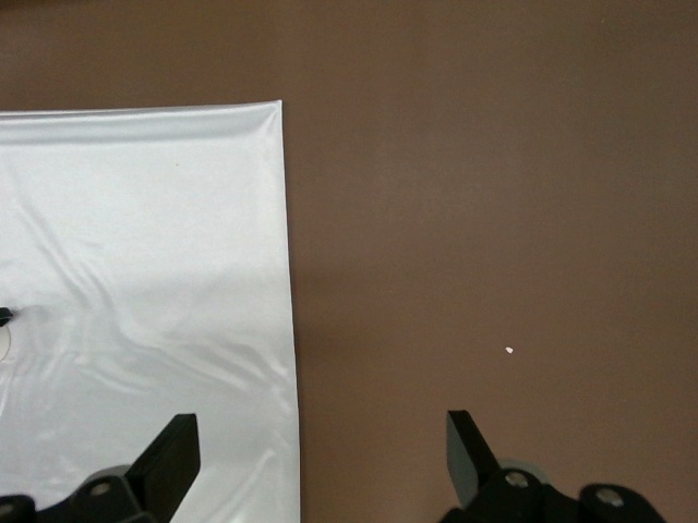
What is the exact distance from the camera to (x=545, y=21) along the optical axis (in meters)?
0.549

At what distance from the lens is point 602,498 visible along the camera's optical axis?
0.309 ft

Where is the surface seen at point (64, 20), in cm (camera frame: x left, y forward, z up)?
(38.6, 56.4, 32.8)

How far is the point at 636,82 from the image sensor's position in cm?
55.3

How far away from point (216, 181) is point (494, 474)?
21.44 inches

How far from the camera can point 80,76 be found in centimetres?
57.0

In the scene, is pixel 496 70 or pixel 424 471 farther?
pixel 424 471

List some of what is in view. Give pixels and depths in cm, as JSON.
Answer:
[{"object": "cloth", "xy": [142, 218], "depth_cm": 58.4}]

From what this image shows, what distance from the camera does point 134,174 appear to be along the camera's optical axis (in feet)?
1.899

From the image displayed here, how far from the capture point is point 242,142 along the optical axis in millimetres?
571

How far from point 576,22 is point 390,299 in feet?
1.443

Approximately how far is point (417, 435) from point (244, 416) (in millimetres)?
249

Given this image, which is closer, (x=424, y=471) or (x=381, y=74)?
(x=381, y=74)

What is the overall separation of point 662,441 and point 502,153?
1.541ft

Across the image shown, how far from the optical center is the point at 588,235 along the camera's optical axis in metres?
0.573

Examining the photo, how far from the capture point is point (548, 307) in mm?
583

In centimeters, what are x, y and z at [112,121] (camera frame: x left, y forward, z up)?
(32.7, 57.2, 19.4)
